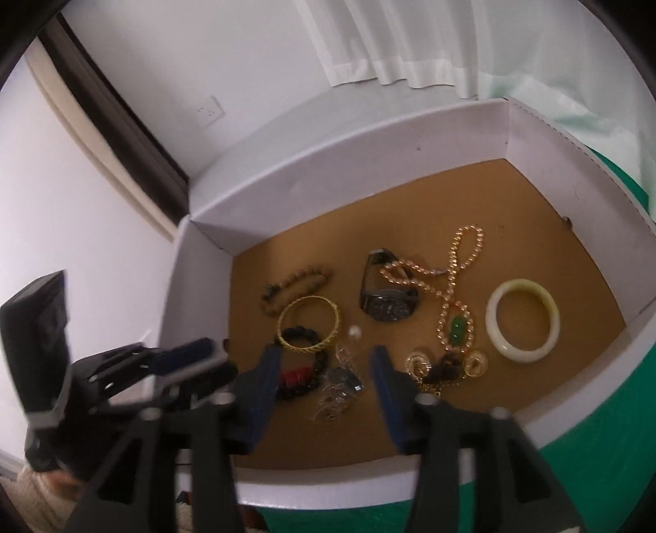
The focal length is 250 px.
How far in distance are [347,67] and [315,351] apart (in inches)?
34.14

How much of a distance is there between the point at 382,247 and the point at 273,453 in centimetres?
24.0

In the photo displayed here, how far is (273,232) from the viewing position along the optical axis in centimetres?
33.9

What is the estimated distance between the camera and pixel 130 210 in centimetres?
58.3

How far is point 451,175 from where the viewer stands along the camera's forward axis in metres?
0.281

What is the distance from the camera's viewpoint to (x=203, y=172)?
2.220ft

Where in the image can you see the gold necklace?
(451, 287)

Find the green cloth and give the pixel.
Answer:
(595, 472)

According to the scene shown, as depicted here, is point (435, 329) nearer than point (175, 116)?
Yes

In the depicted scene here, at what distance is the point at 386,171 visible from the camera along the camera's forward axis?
0.286 metres

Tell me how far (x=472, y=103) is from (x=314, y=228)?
266 millimetres

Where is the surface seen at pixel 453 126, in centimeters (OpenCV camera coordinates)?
(15.5, -18.9, 23.3)

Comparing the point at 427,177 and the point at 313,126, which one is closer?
the point at 427,177

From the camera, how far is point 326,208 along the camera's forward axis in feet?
1.050

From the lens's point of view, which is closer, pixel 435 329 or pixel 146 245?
pixel 435 329

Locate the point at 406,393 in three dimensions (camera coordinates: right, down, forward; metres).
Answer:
(0.031, 0.041, 0.084)

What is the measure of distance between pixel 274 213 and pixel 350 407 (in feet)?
0.801

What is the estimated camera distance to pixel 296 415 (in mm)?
209

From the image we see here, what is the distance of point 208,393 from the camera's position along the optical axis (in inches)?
5.14
